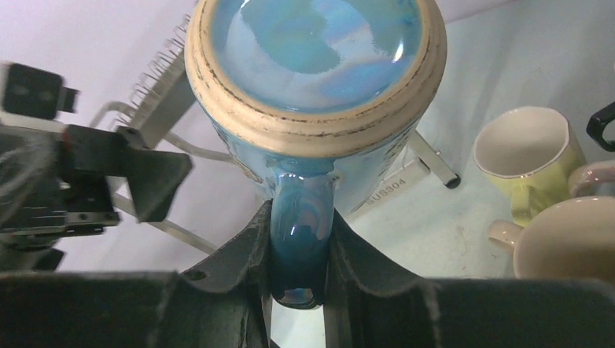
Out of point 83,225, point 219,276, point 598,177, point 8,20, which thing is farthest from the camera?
point 8,20

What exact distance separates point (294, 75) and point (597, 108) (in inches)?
18.13

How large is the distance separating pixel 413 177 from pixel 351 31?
0.394 metres

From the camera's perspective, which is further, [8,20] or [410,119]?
[8,20]

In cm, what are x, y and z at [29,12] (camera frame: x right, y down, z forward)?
(-52.2, -30.4, 62.0)

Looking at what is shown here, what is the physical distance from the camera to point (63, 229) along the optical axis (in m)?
0.231

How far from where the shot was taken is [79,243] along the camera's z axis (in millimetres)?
689

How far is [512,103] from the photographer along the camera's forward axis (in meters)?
0.489

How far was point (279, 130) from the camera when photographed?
0.310 ft

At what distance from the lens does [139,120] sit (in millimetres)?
406

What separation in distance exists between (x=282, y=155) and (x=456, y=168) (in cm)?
46.1

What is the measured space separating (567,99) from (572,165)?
0.611 ft

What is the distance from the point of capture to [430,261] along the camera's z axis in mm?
453

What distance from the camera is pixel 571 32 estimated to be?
479mm

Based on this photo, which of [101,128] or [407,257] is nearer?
[407,257]

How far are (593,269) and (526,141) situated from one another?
130 mm

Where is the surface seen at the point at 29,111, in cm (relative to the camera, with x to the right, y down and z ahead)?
(-23.0, -5.1, 27.3)

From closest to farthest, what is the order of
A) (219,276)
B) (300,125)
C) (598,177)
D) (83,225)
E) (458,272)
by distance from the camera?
(219,276), (300,125), (83,225), (598,177), (458,272)

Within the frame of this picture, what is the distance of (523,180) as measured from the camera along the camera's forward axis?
30.7cm

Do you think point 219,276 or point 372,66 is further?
point 372,66

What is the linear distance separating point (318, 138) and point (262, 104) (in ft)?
0.061

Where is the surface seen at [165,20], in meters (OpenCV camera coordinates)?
(-0.321, -0.347, 0.754)

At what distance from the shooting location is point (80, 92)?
0.673 metres
